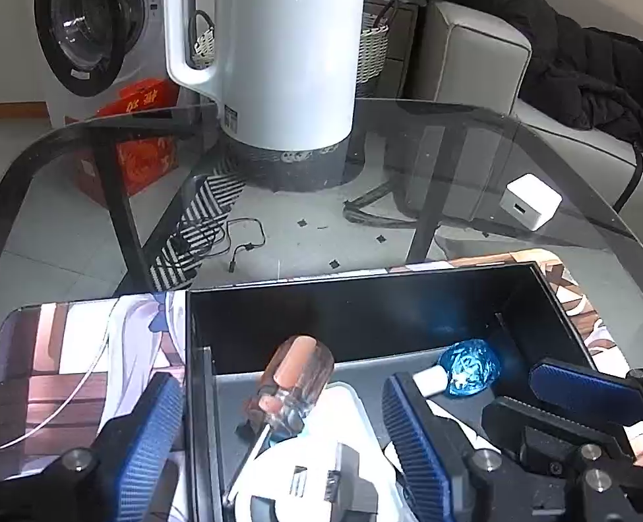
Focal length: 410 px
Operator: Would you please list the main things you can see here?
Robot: Glass table, white jug, black box, screwdriver, blue foil-wrapped item, white cube, sofa, dark garment, washing machine, red bag, gripper parts
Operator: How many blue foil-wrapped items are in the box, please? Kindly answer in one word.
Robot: One
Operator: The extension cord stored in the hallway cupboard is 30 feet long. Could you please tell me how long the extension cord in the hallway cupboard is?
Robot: 30 feet
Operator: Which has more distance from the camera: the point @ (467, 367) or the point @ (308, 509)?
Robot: point @ (467, 367)
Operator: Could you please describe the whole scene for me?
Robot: A glass table holds a white jug-like appliance, a small white cube-shaped object and an open black box with assorted items inside, resting on a mat with a printed picture. Black gripper parts with blue ridged pads reach in from the bottom of the view. Behind the table are a front-loading washing machine, a red bag and a light-coloured sofa with a dark puffy garment on it.
